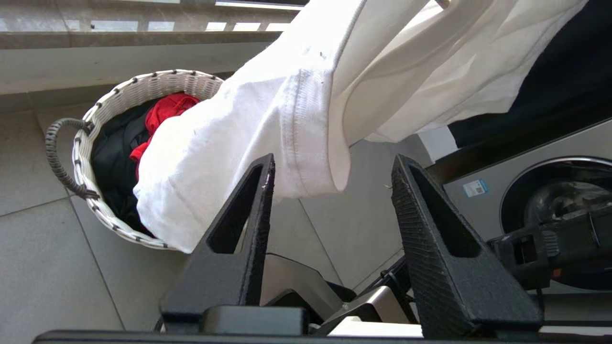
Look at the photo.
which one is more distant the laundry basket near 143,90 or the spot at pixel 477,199 The spot at pixel 477,199 is further away.
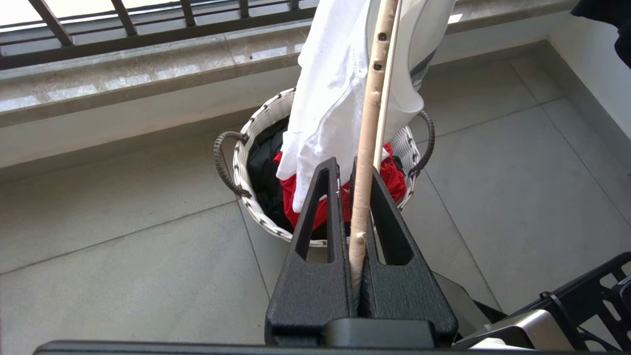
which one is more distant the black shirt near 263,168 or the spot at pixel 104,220 The spot at pixel 104,220 is further away.
